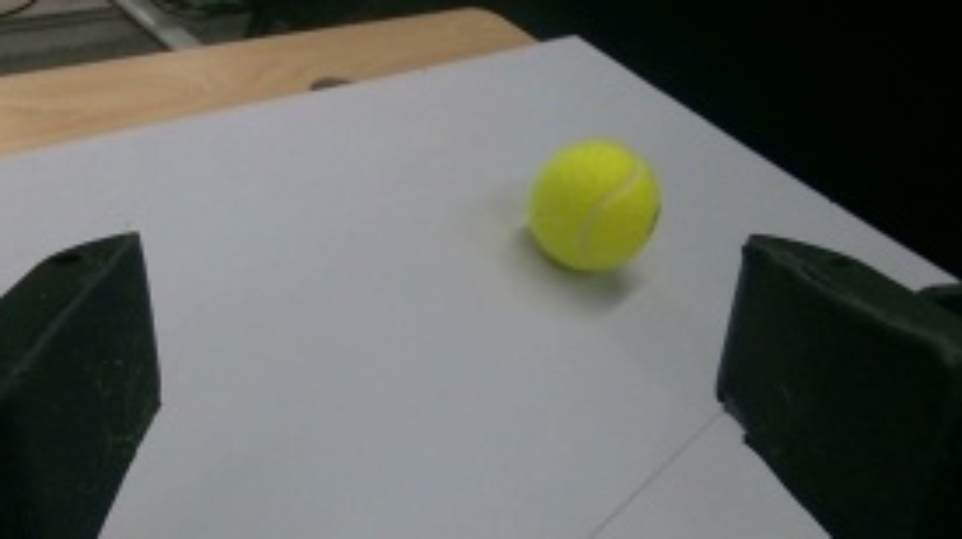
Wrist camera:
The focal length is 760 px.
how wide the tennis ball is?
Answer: 6.5 cm.
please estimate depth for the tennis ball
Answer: 36.7 cm.
